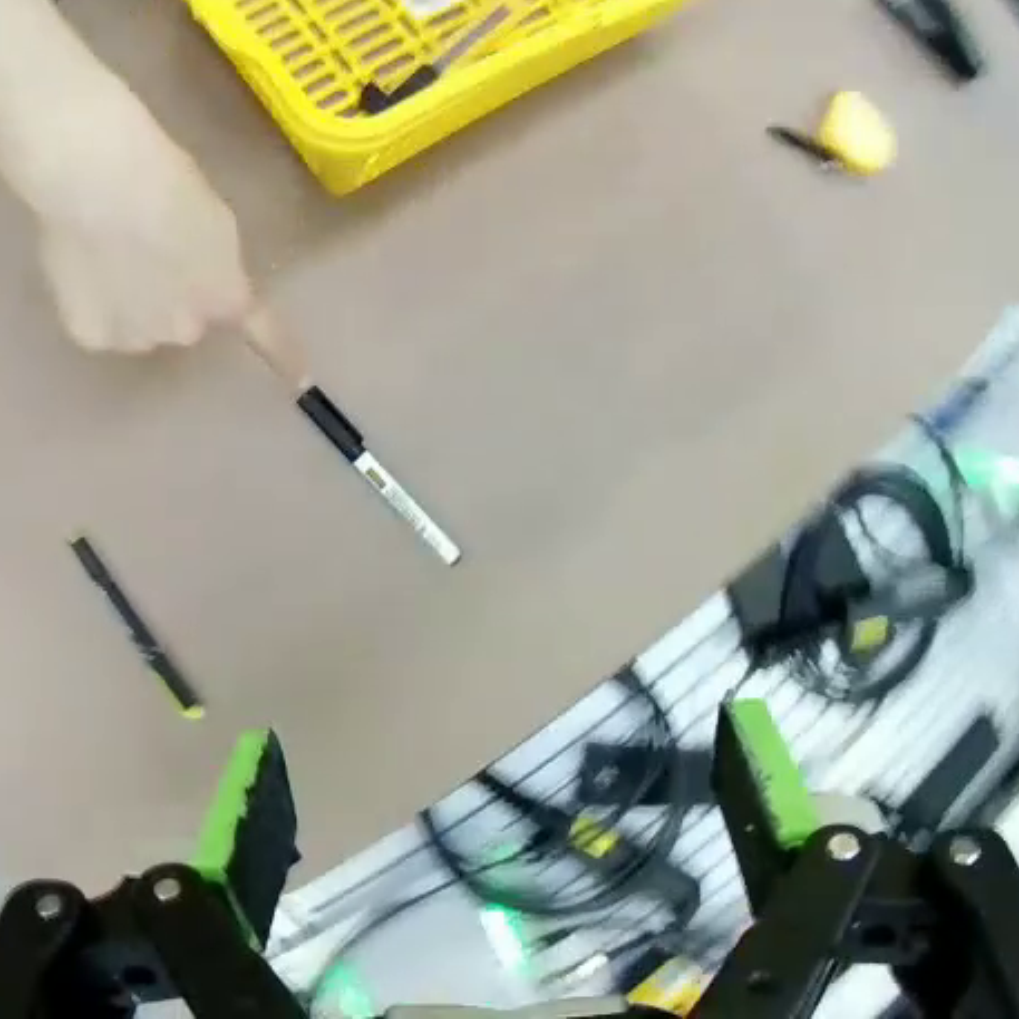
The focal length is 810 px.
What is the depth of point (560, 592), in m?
0.51
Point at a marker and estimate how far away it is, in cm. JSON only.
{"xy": [319, 406], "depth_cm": 47.3}
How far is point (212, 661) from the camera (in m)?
0.47
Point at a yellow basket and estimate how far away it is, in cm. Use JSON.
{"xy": [313, 25], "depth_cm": 46.8}
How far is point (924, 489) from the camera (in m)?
0.72
